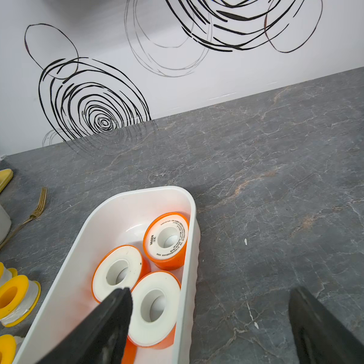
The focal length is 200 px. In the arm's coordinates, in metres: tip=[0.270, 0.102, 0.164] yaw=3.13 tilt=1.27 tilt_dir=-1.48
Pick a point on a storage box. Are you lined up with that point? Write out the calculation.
Storage box: at (100, 227)
Spot straight below the gripper: (255, 352)
Error right in the image ≈ -0.199 m
Error up in the image ≈ 0.135 m
Image right, in the arm's axes = (cos(yaw), sin(yaw)) = (cos(3.13), sin(3.13)) = (-1.000, 0.012)
Image up, in the arm's axes = (-sin(yaw), cos(yaw)) = (-0.012, -1.000)
Move = error right × image right + error up × image up = -0.199 × (-1.000, 0.012) + 0.135 × (-0.012, -1.000) = (0.197, -0.137) m
New position = tip + move = (0.270, 0.102) + (0.197, -0.137) = (0.467, -0.035) m
Length of the move = √(0.197² + (-0.137)²) = 0.240 m
Lined up (within 0.02 m)? 0.240 ≥ 0.02, so no
